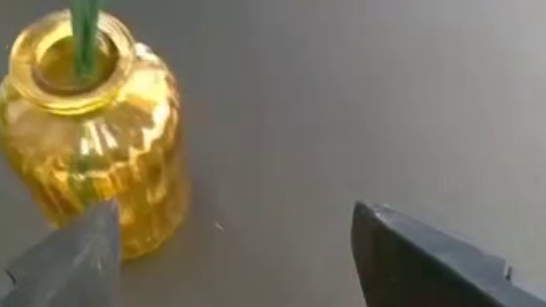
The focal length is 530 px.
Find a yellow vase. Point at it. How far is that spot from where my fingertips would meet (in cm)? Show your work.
Where the fingertips would meet: at (252, 223), depth ≈ 10.9 cm
Yellow vase: at (89, 130), depth ≈ 15.1 cm
Ahead = object depth − fingertip depth = 15.1 − 10.9 = 4.2 cm
Right of the fingertips ≈ -4.2 cm
Down from the fingertips ≈ -1.9 cm
Total distance = √(ahead² + right² + down²) = √(4.2² + (-4.2)² + (-1.9)²) = 6.2 cm
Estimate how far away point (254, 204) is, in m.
0.232
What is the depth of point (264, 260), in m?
0.219
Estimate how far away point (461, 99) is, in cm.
26.1
